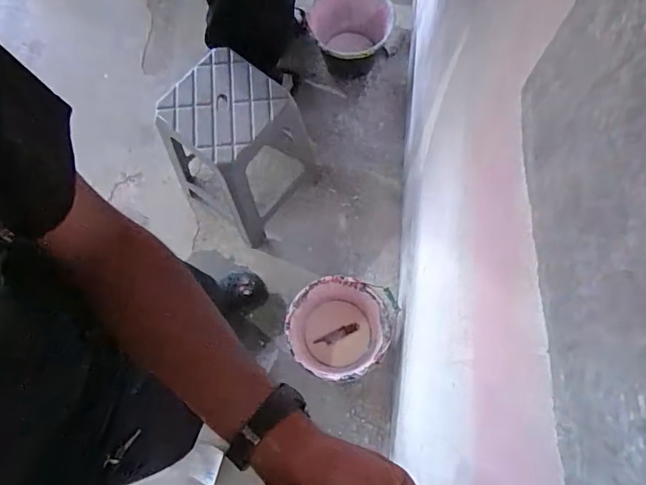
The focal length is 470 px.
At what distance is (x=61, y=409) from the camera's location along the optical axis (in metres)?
0.426

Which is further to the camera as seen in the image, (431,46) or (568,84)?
(431,46)

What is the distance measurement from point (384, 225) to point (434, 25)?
0.759 meters

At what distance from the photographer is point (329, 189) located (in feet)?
5.337

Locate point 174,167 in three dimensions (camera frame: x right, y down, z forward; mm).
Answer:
(-491, -247, 1565)

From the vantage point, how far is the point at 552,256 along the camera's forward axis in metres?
0.431

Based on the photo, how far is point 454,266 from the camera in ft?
3.740

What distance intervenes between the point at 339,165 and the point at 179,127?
612 millimetres

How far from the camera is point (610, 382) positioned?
0.322 meters

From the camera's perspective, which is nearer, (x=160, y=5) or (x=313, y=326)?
(x=313, y=326)

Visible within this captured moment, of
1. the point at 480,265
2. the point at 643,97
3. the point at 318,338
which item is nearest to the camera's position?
the point at 643,97

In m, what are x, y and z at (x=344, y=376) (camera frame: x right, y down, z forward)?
(0.059, 0.358, 1.263)

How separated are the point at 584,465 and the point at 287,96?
1051mm

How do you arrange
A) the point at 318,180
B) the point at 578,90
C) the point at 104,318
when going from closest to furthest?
the point at 578,90 < the point at 104,318 < the point at 318,180

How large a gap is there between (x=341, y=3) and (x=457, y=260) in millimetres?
1080

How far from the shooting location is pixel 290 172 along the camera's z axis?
1639 millimetres

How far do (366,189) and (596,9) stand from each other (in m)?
1.230

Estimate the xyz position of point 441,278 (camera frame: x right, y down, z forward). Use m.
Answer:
(0.289, 0.088, 1.159)

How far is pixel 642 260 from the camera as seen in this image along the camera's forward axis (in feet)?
0.987

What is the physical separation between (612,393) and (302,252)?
126.6 cm

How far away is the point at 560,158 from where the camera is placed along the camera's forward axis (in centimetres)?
43.4

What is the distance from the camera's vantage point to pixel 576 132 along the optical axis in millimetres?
409
